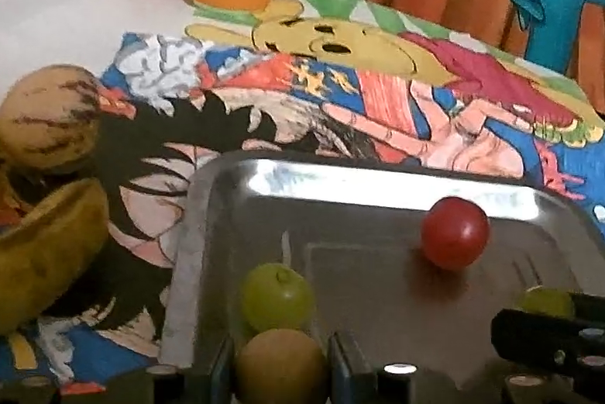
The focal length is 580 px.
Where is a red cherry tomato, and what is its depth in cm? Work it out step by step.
Pixel: (452, 229)
Opposite edges: (437, 266), (470, 202)
Span in pixels = sqrt((470 - 437)^2 + (266 - 202)^2) = 72 px
Real span: about 3.1 cm
Depth = focal length * real span / span in pixels = 580 * 3.1 / 72 = 25.0 cm
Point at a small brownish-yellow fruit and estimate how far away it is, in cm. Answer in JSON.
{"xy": [280, 366], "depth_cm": 13.4}
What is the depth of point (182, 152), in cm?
29.0
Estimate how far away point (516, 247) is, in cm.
26.3
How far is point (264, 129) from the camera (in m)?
0.317
